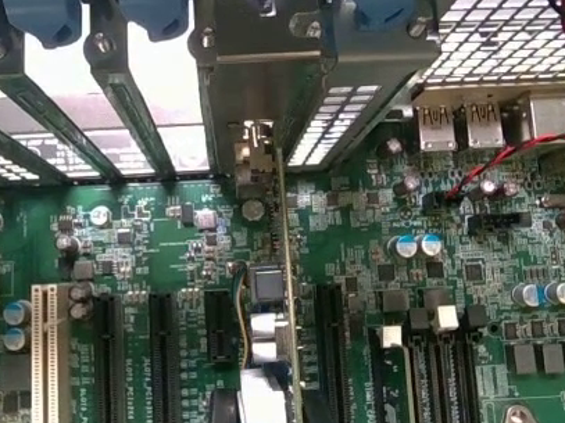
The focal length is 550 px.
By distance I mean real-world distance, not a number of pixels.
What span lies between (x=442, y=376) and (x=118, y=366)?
11.9 cm

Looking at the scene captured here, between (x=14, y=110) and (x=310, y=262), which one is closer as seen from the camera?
(x=14, y=110)

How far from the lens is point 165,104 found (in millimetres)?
128

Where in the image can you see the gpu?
(282, 282)

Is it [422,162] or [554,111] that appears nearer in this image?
[554,111]

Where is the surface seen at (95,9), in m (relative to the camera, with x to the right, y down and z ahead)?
(-0.036, -0.039, 0.100)

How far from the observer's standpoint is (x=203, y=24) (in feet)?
0.34

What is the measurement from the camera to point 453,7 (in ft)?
0.44

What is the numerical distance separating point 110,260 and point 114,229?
0.46 inches

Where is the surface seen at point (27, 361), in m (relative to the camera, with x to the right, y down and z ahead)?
(-0.094, 0.055, 0.192)

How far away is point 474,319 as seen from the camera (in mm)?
206

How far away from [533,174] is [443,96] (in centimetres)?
5.8

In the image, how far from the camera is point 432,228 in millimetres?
217

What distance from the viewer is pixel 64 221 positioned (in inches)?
7.93

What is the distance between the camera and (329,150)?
182 millimetres

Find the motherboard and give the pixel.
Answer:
[478,308]

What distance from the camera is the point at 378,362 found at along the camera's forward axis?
0.679 feet

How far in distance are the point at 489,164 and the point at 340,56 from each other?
10.2cm
